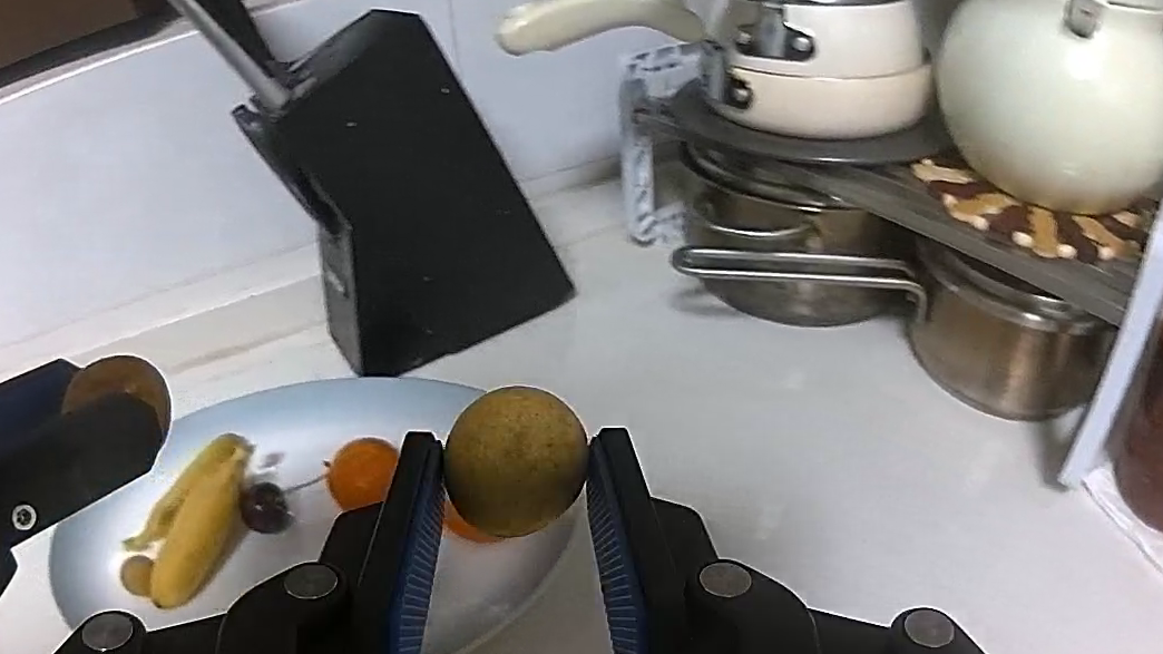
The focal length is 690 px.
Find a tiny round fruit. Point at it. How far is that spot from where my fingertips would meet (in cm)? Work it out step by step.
Where the fingertips would meet: pixel (518, 456), depth ~ 12.9 cm
Tiny round fruit: pixel (518, 450), depth ~ 11.2 cm
Ahead = object depth - fingertip depth = 11.2 - 12.9 = -1.7 cm
Right of the fingertips ~ 0.0 cm
Down from the fingertips ~ -0.6 cm
Distance = sqrt(ahead**2 + right**2 + down**2) = sqrt((-1.7)**2 + 0.0**2 + (-0.6)**2) = 1.8 cm
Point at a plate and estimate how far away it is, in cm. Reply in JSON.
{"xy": [295, 426], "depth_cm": 41.7}
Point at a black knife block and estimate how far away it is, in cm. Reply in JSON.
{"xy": [438, 254], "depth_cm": 44.5}
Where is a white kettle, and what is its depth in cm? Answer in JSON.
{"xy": [1057, 78], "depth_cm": 25.3}
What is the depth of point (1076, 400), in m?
0.319
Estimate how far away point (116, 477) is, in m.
0.118
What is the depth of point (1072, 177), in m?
0.269
